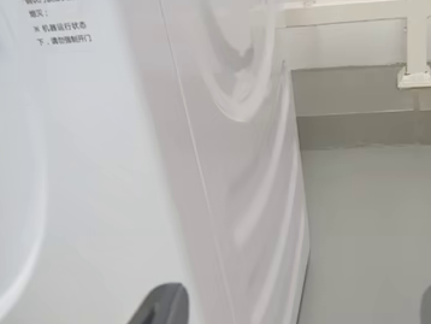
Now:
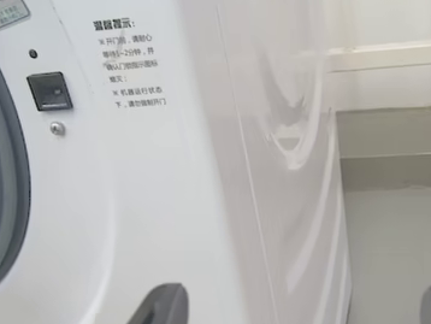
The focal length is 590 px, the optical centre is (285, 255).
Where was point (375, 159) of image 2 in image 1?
[333, 117]
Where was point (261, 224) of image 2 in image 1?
[204, 174]
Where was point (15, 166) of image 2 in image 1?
out of view
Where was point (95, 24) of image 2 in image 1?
out of view
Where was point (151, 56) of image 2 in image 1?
out of view
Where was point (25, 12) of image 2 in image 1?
out of view
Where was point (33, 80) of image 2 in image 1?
out of view
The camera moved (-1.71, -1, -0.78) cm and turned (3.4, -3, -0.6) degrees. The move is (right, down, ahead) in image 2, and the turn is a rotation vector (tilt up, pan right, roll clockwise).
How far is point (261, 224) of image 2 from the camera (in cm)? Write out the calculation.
In image 1: (204, 174)
Lens distortion: small
Corrected for the turn = (204, 174) rotated by (-3.4, 3, 0.6) degrees = (236, 209)
Parallax in x = 236 − 261 = -25 px
Pixels from centre = 236 − 285 = -49 px
Depth = (focal length × move right − pixels from centre × move ahead) ÷ parallax = (590 × (-1.71) − (-49) × (-0.78)) ÷ (-25) = (-1008.9 − 38.22) ÷ (-25) = -1047.12 ÷ (-25) = 41.9 cm
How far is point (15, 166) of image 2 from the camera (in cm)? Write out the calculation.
In image 1: out of view, so can't triangulate
Depth by eye ≈ 37.6 cm
